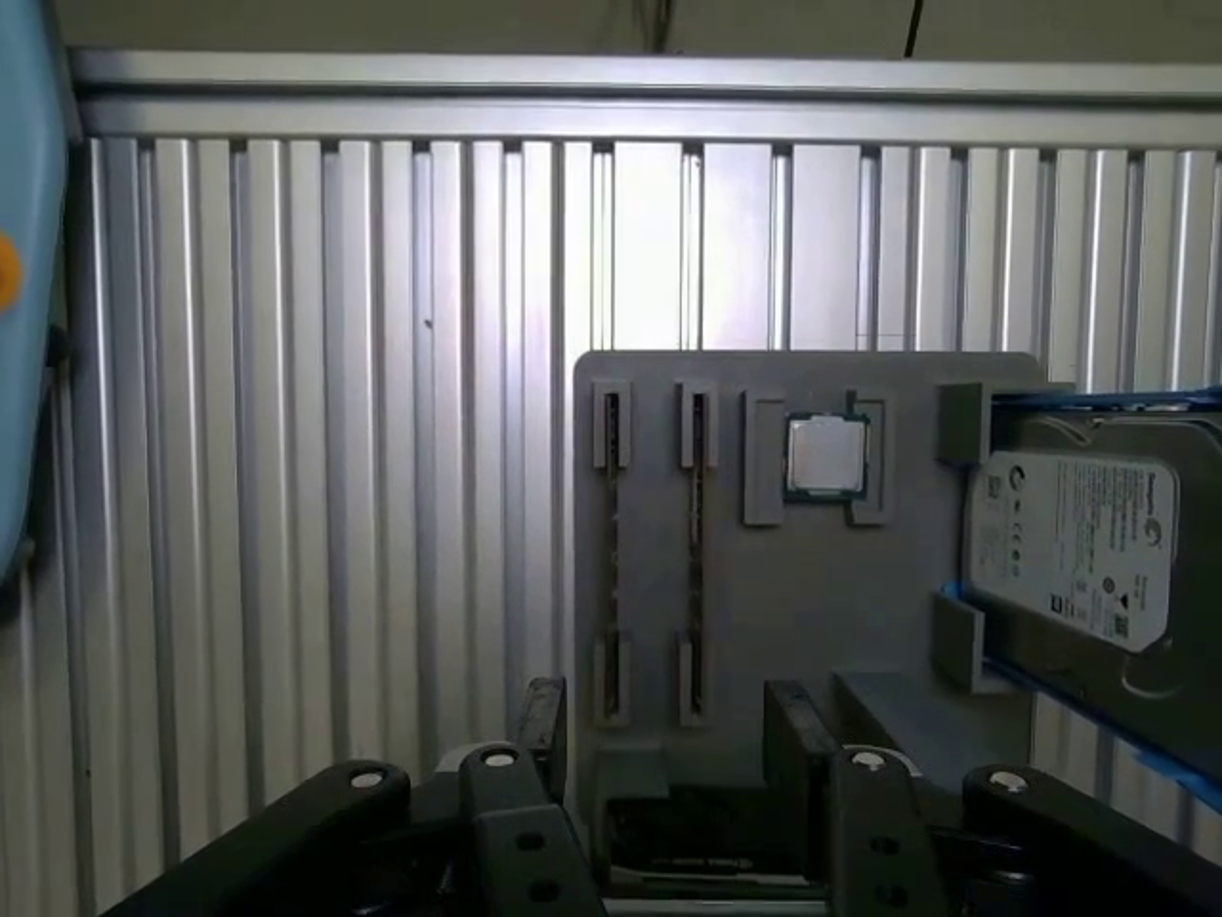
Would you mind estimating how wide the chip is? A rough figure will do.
3 centimetres
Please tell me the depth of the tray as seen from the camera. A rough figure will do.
34 centimetres
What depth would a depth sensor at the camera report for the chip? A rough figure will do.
32 centimetres
